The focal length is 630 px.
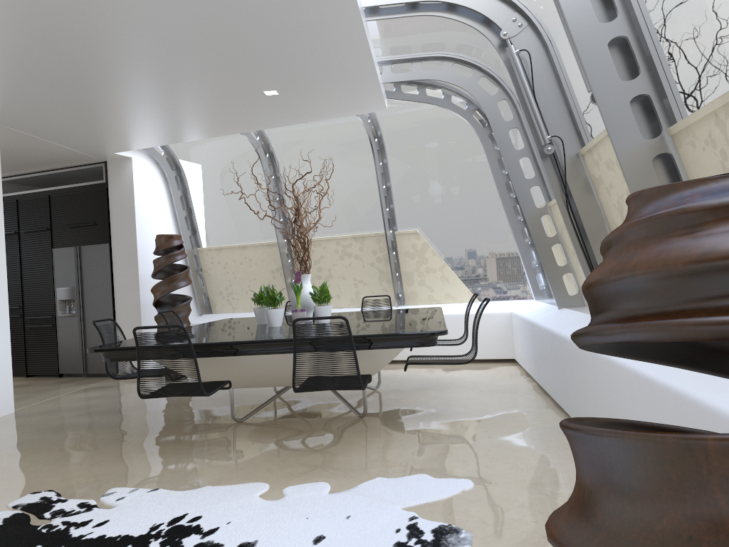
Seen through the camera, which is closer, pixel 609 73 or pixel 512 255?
pixel 609 73

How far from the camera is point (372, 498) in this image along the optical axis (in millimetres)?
3190

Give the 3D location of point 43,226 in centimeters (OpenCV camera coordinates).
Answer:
(-451, -67, 888)

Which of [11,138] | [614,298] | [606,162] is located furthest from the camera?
[11,138]

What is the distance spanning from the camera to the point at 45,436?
5.11m

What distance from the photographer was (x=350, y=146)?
819cm

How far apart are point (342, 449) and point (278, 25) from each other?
9.57 feet

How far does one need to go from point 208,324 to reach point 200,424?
4.46 feet

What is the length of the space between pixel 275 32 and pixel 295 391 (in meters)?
2.51

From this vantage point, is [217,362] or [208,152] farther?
[208,152]

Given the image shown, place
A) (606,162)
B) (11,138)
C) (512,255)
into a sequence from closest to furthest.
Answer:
1. (606,162)
2. (11,138)
3. (512,255)

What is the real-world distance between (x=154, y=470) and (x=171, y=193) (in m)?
5.79

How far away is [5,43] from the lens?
172 inches

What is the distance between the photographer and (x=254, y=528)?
2892mm

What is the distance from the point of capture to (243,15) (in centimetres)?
415

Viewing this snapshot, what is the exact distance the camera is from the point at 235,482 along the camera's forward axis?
11.9 feet

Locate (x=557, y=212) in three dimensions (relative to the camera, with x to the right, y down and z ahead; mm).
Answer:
(1754, -552, 5728)

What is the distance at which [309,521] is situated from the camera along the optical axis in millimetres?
2939

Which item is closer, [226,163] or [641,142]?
[641,142]

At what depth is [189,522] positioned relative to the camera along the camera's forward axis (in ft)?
9.90

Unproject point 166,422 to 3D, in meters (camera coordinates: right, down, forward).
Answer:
(-1.68, 1.27, 5.38)

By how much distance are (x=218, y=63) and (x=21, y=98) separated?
198 centimetres

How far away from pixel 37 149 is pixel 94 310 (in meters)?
2.25
